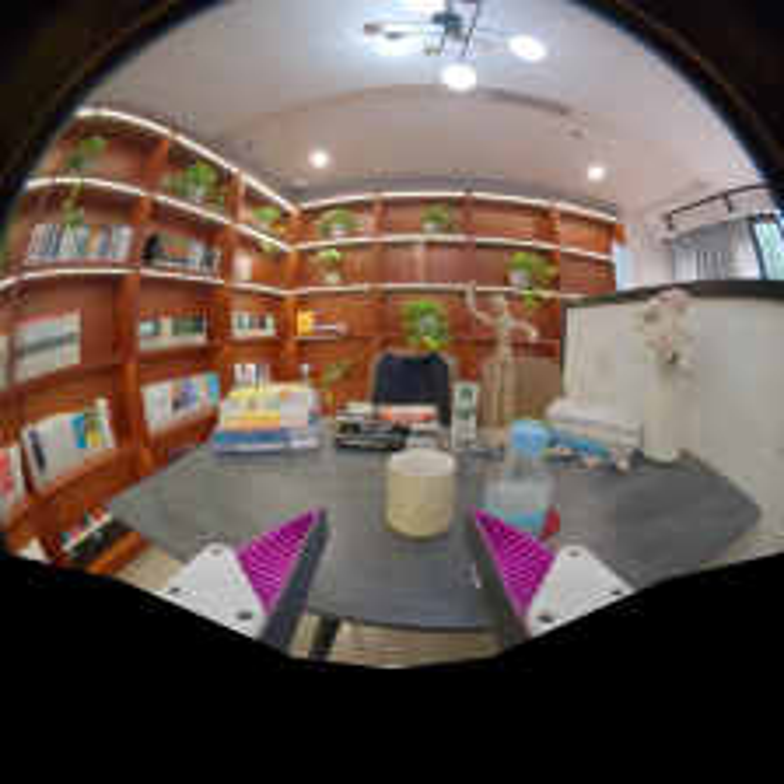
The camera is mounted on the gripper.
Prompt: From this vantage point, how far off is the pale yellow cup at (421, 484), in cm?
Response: ~32.7 centimetres

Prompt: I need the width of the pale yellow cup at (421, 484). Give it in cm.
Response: ~7.4 centimetres

